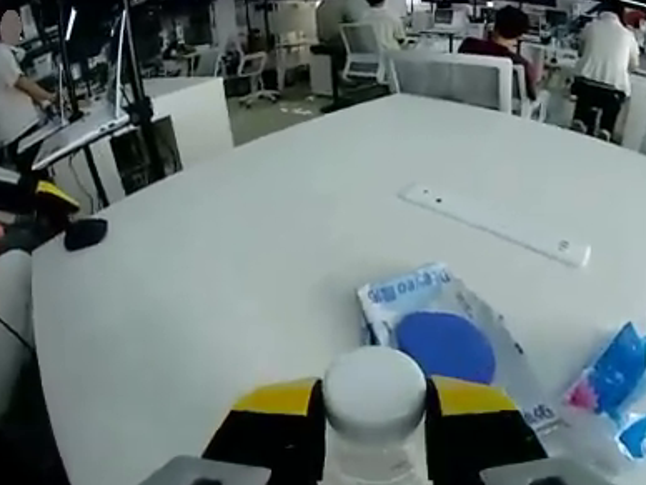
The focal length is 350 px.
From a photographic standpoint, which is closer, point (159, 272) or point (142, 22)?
point (159, 272)

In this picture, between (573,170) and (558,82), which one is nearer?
(573,170)

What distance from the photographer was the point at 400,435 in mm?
93

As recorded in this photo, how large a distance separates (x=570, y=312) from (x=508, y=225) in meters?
0.174

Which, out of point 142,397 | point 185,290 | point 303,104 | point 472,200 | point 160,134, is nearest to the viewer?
point 142,397

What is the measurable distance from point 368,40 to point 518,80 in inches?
55.63

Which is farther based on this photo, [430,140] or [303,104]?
[303,104]

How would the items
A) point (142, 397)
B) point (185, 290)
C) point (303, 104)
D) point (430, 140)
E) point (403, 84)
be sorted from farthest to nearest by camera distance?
point (303, 104) → point (403, 84) → point (430, 140) → point (185, 290) → point (142, 397)

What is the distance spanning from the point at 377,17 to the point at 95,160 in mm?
2415

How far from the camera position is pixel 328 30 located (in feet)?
10.108

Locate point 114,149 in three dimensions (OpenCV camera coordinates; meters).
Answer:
(-1.291, -0.537, 1.822)

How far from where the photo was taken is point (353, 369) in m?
0.106

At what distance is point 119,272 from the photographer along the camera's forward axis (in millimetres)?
469

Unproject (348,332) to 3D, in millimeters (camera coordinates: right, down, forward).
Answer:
(25, 91, 347)

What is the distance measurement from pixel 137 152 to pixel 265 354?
6.638ft

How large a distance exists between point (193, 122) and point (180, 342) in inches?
81.02

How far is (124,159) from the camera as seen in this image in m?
1.930

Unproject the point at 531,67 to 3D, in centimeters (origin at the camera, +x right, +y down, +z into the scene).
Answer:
(122.4, -104.5, 164.3)

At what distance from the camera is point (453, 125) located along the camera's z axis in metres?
0.815

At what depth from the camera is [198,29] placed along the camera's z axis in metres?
4.729

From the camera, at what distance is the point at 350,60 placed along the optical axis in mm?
2763

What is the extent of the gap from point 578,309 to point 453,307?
15.4cm

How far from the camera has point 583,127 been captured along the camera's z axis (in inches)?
77.63
